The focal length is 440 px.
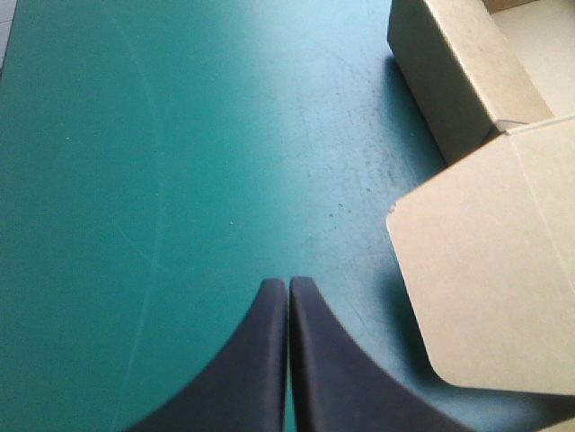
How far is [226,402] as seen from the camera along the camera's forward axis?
6.5cm

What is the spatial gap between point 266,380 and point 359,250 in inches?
12.22

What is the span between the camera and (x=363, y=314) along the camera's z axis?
1.151 ft

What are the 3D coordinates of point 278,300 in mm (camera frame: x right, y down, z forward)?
(-1, 24, 102)

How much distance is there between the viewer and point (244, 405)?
0.064 metres

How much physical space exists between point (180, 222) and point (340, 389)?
34.2cm

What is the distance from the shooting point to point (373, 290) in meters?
0.359

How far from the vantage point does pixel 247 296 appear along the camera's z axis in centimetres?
36.2

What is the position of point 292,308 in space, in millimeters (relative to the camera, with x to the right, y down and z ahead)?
(2, 26, 100)

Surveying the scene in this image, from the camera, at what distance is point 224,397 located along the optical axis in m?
0.066

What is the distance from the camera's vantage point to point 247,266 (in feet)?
1.226

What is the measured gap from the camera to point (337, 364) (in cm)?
7.6

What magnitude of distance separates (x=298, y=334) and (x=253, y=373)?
0.062 feet

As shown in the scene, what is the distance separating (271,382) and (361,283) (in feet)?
0.987

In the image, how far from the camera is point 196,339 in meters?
0.354

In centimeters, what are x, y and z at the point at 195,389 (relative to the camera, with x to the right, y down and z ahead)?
(-1.4, 3.1, 7.1)
